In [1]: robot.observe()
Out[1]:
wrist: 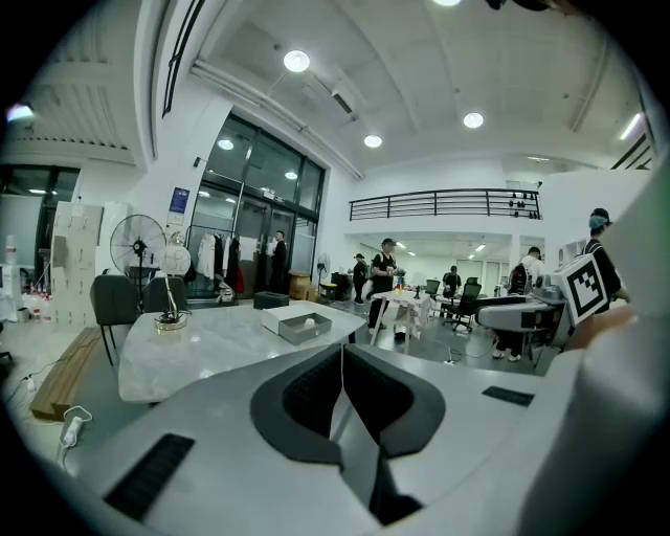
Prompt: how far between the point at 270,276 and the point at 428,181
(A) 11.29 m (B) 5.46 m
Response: B

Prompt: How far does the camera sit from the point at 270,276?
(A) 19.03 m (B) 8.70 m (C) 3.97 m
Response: C

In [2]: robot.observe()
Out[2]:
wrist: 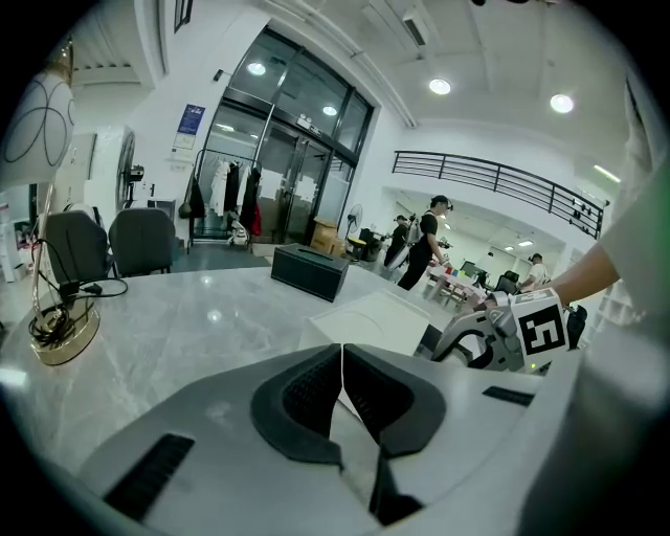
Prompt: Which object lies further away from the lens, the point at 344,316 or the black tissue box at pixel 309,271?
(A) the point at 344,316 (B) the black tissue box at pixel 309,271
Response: B

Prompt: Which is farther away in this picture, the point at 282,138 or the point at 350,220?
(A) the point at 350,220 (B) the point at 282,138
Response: A

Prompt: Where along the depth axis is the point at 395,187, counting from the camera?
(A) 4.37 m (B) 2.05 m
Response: A

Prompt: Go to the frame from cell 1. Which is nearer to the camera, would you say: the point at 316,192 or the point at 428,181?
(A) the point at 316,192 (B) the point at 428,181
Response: B

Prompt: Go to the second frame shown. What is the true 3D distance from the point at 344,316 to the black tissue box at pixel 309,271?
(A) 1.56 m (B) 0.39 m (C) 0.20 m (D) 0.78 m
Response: C

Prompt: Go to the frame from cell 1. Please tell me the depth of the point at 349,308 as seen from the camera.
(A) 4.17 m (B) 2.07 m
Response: A

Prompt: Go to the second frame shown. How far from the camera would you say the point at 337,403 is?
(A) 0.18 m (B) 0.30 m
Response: A

